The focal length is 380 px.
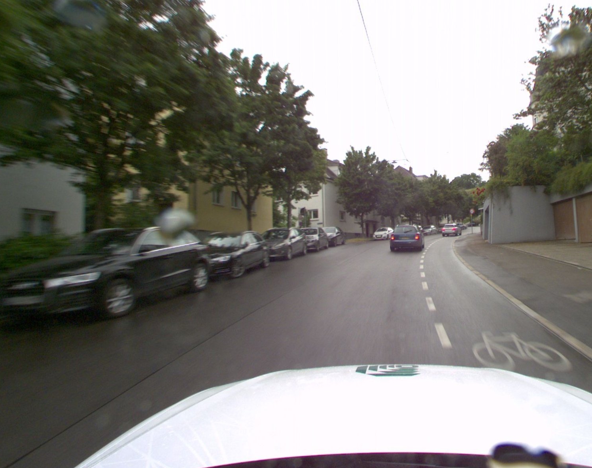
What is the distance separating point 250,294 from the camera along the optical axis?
8.81 metres

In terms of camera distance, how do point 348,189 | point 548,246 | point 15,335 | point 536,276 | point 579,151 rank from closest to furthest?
point 15,335 → point 536,276 → point 548,246 → point 579,151 → point 348,189

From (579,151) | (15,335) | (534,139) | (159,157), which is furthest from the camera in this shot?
(534,139)

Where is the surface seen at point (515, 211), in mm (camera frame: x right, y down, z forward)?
(13059, -1294, 20586)

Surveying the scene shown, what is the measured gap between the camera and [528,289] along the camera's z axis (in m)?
7.01

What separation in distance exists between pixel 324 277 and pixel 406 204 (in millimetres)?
46041

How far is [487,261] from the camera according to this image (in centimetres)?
1241

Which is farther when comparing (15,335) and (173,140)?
(173,140)

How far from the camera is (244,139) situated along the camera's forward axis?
18.4m

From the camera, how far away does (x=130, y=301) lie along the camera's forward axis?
788cm

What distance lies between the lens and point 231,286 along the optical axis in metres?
10.5

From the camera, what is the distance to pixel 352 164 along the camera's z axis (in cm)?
4254

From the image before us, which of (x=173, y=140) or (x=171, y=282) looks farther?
(x=173, y=140)

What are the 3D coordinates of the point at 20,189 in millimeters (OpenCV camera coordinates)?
(-8135, -1387, 13931)

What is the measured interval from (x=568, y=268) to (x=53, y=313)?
1125 centimetres

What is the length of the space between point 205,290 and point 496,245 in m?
15.6

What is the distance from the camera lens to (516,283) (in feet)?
25.4

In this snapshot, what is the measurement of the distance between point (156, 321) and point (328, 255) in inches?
491

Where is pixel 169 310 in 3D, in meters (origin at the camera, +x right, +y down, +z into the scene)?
(-2.19, 1.37, 7.78)

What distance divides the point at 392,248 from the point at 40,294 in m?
15.6

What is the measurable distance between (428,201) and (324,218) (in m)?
21.9

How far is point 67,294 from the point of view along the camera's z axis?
23.3ft

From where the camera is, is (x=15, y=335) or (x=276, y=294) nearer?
(x=15, y=335)
